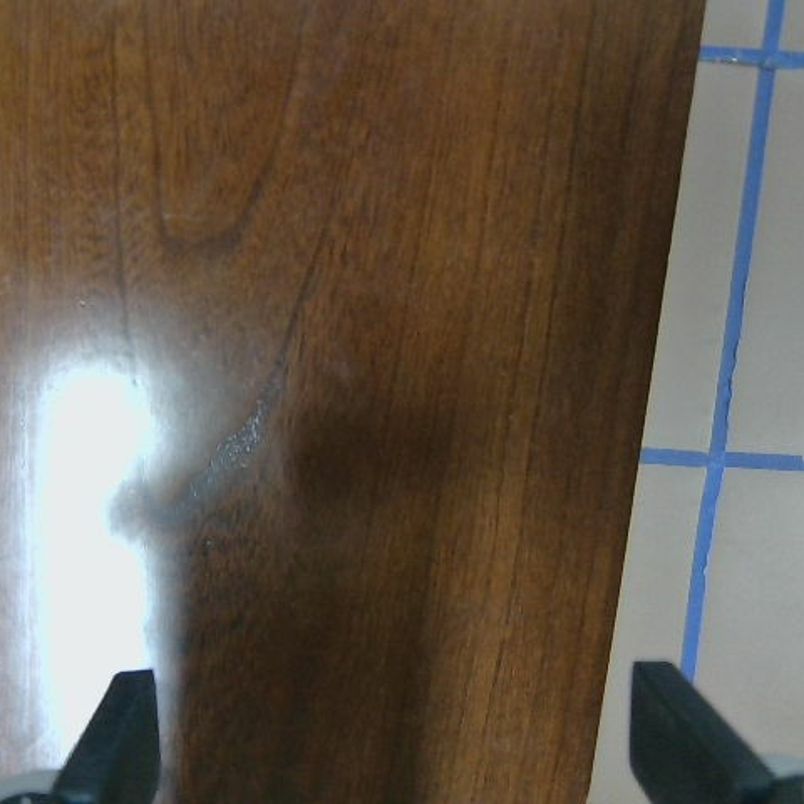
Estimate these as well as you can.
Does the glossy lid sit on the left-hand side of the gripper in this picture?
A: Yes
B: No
A
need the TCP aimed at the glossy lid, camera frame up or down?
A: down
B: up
B
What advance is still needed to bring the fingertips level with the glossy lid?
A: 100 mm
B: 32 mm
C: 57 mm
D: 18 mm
A
